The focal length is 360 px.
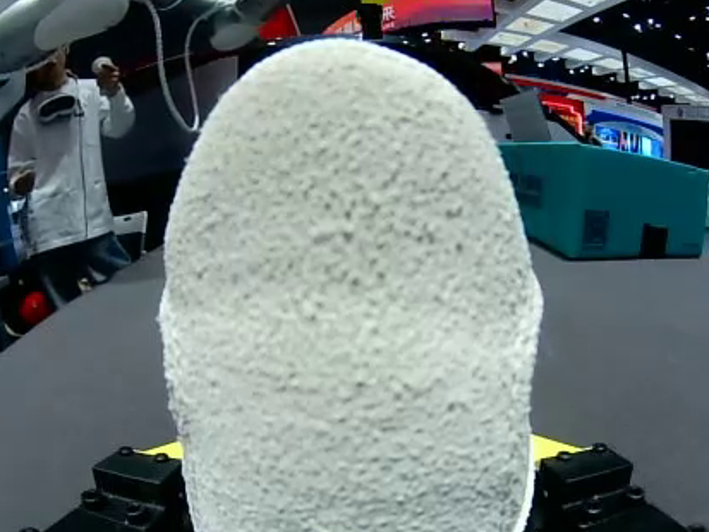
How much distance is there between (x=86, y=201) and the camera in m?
1.15

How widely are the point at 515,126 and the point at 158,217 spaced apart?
2.46 metres

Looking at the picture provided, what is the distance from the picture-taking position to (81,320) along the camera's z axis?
0.975ft

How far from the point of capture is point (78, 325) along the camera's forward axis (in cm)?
28.3

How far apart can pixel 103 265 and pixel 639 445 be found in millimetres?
1601

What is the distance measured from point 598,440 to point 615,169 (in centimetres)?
35.9

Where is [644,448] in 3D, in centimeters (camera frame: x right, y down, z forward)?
(13.1, 7.8, 10.9)

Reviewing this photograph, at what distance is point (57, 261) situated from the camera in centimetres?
105.3

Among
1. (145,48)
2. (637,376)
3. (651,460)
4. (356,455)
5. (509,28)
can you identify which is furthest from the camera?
(509,28)

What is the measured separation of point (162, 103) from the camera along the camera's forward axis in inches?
92.25

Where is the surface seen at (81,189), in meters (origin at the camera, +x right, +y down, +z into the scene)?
(-1.066, -0.329, 1.116)

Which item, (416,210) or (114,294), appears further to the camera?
(114,294)

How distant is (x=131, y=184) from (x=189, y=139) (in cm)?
58.2

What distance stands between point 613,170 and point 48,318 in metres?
0.68

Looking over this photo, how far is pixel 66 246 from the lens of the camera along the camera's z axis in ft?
3.53

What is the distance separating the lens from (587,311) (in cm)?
25.1

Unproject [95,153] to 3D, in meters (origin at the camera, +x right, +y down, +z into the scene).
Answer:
(-1.046, -0.485, 1.158)

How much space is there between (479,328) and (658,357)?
0.740 ft

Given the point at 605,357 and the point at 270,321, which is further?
the point at 605,357

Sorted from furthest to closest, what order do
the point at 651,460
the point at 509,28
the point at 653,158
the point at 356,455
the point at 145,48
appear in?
the point at 509,28, the point at 145,48, the point at 653,158, the point at 651,460, the point at 356,455

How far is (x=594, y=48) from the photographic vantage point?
4.63 m

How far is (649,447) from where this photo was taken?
0.11 m
